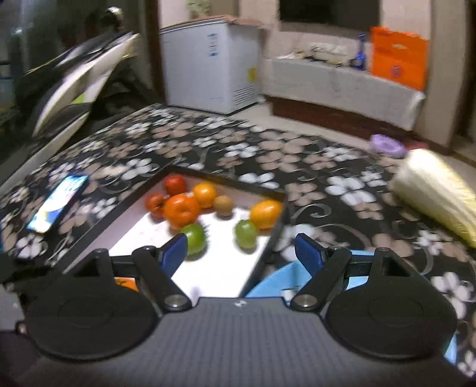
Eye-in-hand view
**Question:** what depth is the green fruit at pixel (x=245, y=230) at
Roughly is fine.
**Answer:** about 23 cm

